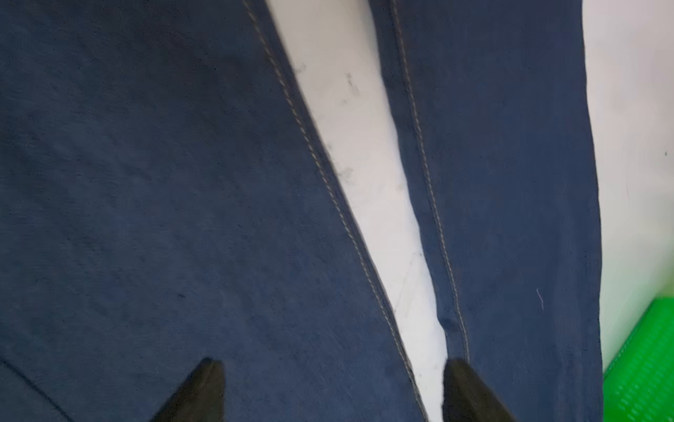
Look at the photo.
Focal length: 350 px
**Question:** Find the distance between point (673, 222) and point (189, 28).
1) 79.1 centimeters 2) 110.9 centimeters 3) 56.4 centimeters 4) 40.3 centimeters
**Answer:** 3

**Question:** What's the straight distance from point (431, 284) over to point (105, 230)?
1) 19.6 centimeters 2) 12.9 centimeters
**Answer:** 1

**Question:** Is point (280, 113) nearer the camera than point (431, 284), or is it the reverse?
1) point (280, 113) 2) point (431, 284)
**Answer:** 1

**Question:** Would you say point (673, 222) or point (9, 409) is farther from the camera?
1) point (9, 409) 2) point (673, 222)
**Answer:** 2

